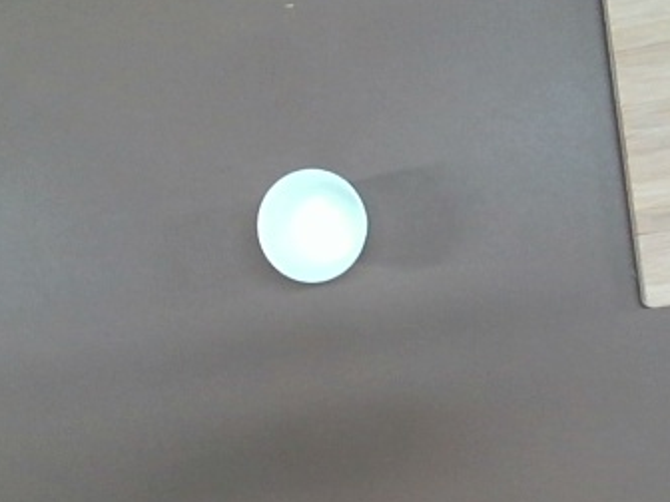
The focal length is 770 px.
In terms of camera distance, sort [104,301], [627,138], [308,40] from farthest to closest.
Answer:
[104,301] > [308,40] > [627,138]

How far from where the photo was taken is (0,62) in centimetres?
65.6

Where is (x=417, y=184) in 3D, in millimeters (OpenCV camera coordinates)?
(64, -51, 601)

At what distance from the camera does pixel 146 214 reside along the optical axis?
0.64 meters

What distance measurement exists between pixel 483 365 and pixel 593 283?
10.5 cm

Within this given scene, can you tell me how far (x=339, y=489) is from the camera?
24.60 inches

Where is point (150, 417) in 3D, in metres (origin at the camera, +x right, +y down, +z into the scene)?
(-0.156, 0.141, 0.651)

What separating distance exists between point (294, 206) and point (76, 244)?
21.4 centimetres

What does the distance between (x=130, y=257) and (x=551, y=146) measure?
34.7 cm

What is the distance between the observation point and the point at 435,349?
1.985 feet

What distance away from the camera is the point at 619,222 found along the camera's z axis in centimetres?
57.5

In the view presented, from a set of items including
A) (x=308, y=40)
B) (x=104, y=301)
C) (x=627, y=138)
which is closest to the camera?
(x=627, y=138)

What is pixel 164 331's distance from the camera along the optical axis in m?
0.65

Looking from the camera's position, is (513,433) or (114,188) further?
(114,188)

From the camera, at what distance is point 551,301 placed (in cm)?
58.7

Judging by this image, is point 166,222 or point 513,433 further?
point 166,222

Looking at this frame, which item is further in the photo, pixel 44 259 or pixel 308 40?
pixel 44 259

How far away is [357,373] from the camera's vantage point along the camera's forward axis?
0.62 meters

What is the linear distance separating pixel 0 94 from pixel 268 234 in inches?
10.94

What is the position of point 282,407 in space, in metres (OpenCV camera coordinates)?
(-0.043, 0.129, 0.630)

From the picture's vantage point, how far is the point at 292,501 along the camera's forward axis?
0.63 m

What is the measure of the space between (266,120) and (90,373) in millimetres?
260

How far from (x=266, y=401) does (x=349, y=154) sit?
211mm
